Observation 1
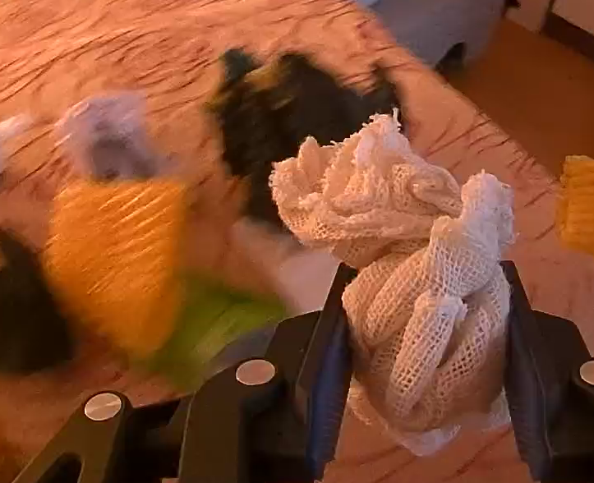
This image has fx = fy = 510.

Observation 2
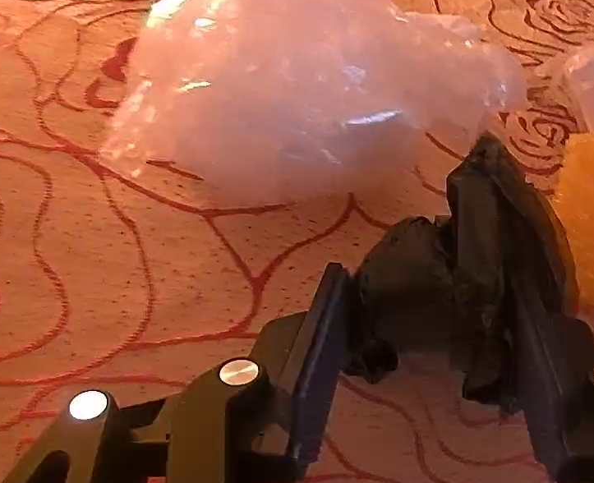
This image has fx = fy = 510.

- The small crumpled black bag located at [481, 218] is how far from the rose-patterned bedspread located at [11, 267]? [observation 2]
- 140 mm
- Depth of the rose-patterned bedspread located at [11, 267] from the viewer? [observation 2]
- 146 mm
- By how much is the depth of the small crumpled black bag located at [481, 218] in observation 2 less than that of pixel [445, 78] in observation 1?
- 1218 mm
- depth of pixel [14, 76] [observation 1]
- 325 mm
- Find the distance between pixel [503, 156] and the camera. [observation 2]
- 115 mm
